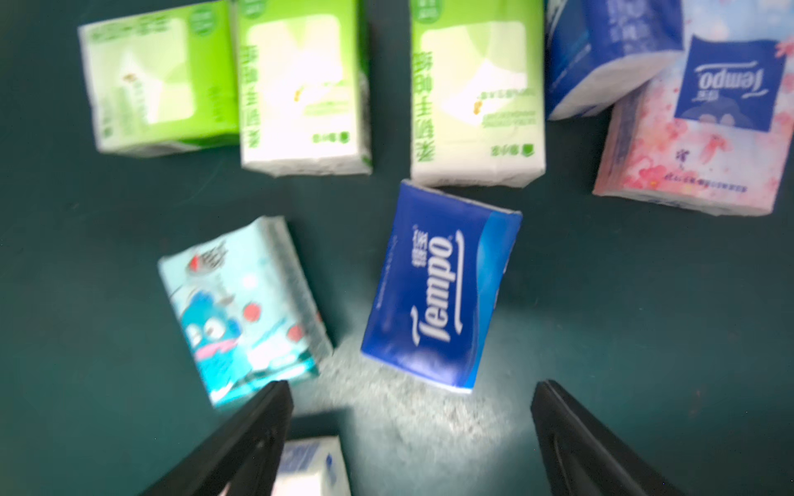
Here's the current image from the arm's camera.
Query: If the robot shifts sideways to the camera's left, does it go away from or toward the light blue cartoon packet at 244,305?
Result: toward
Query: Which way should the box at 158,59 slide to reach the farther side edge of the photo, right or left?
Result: right
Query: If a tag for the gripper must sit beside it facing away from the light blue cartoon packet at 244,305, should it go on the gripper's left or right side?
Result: right
